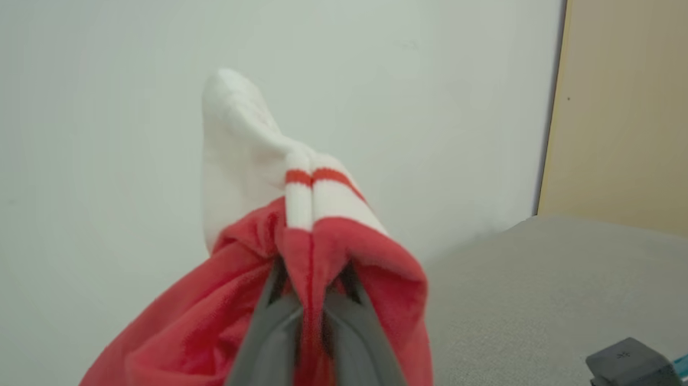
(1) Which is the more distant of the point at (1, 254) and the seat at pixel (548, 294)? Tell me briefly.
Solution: Looks like the seat at pixel (548, 294).
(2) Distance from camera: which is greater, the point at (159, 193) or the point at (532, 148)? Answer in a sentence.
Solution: It would be the point at (532, 148).
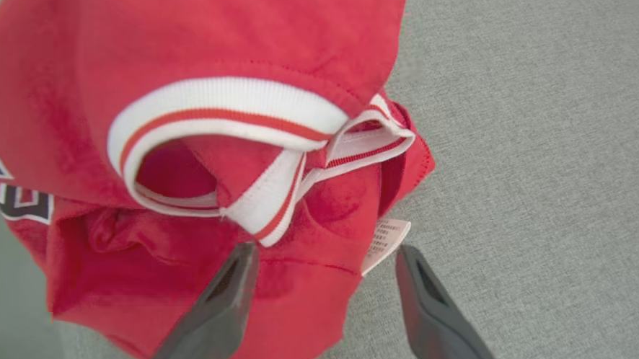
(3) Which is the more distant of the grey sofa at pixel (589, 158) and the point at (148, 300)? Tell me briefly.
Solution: Looks like the grey sofa at pixel (589, 158).
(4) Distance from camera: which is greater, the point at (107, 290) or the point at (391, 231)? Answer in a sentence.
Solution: It would be the point at (391, 231).
